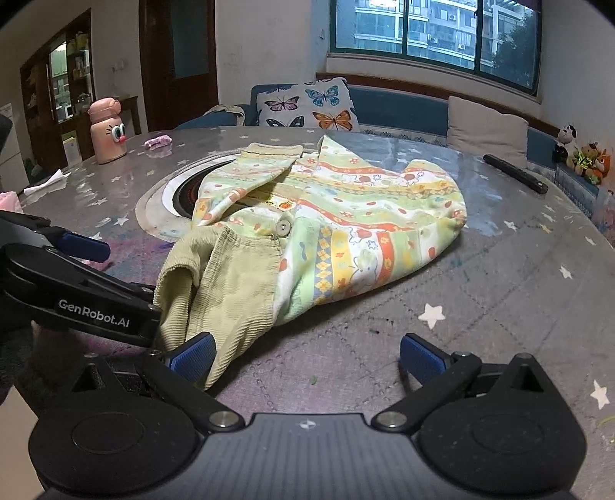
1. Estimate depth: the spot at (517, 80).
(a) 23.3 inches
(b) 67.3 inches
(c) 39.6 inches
b
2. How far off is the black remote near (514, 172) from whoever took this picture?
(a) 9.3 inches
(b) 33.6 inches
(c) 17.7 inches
c
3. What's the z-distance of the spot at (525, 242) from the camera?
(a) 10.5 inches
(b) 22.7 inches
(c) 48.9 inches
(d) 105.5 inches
a
